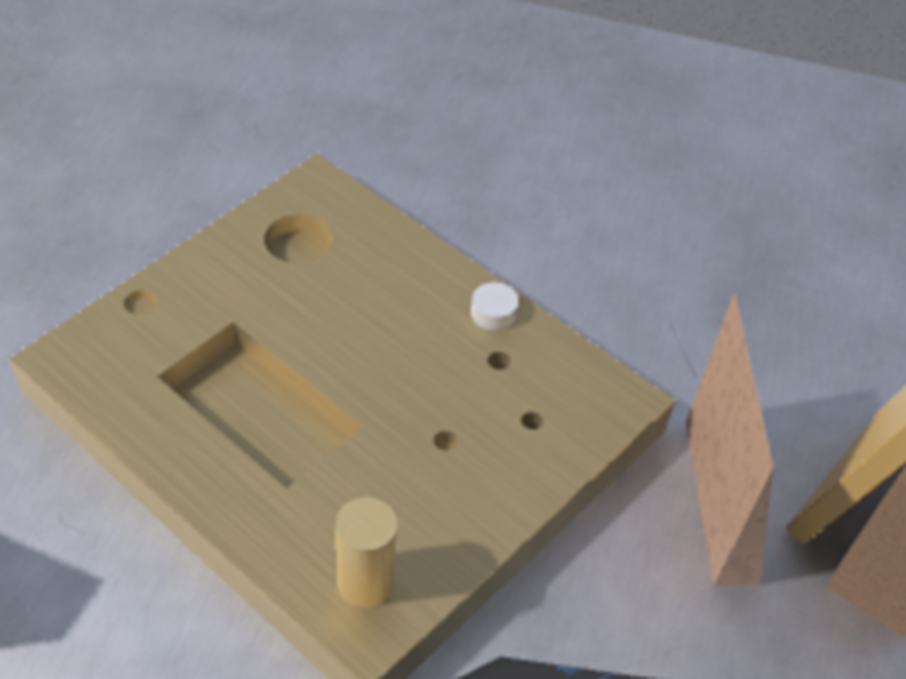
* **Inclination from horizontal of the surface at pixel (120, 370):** 0 degrees
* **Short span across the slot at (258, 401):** 4.0 cm
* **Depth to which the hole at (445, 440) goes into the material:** 0.7 cm
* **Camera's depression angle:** 50 degrees
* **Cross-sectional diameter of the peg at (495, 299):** 1.8 cm
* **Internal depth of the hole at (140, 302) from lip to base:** 0.4 cm
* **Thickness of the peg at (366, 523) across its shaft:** 2.0 cm
